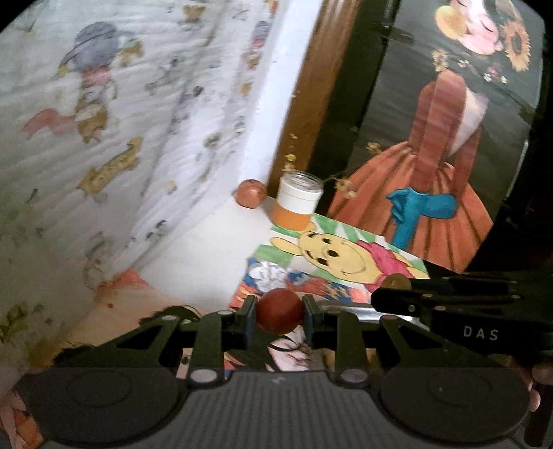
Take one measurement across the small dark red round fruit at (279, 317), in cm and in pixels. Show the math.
True size ≈ 2.7 cm
Opposite edges: (279, 288), (279, 334)
Size in pixels = 334 - 288 = 46 px
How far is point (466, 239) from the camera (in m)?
0.754
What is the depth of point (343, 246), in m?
0.524
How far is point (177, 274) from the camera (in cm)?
32.2
